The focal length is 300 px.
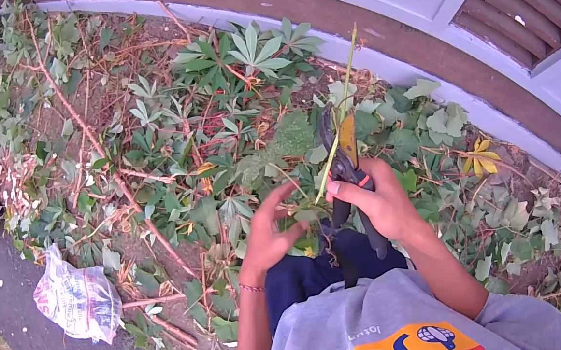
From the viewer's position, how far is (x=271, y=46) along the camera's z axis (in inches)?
42.69

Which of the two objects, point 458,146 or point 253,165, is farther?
point 458,146

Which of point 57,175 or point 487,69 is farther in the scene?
point 57,175

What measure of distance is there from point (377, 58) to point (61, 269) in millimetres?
2009

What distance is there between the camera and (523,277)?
1232mm

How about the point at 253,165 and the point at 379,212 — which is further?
the point at 253,165

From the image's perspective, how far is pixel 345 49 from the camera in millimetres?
1255

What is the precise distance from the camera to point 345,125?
287mm

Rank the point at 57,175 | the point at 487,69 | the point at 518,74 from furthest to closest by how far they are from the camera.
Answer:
the point at 57,175 > the point at 487,69 > the point at 518,74

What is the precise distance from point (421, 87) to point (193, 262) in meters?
1.343

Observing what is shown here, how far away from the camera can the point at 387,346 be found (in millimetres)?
225

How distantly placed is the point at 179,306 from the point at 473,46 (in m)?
1.741

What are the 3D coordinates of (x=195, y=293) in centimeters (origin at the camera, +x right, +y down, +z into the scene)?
(-40.9, 55.7, 129.3)

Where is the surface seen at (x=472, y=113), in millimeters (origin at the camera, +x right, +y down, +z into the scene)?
(946, -323, 1232)

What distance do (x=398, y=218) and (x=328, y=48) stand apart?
3.889 ft

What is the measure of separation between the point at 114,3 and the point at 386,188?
6.527 ft

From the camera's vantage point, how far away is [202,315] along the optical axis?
4.402 feet

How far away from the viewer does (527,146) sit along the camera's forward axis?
3.820 feet

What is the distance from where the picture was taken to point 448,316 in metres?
0.261

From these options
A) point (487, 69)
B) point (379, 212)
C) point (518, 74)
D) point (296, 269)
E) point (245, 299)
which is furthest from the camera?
point (487, 69)

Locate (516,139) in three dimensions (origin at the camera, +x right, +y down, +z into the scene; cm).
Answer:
(121.9, -21.2, 117.5)

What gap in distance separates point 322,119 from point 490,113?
2.728 feet

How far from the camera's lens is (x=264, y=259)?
0.419m
